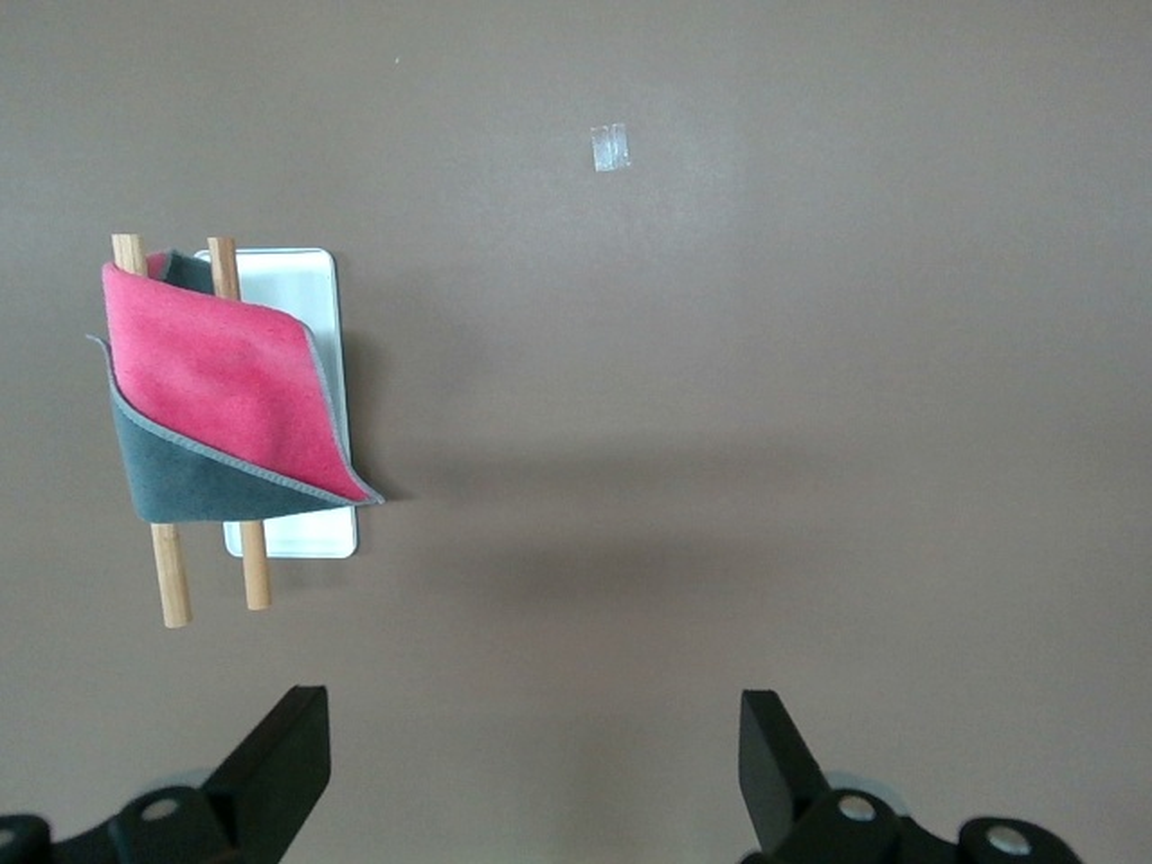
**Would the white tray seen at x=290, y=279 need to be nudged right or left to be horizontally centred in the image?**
Right

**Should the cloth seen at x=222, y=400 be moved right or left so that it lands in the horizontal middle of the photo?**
Right

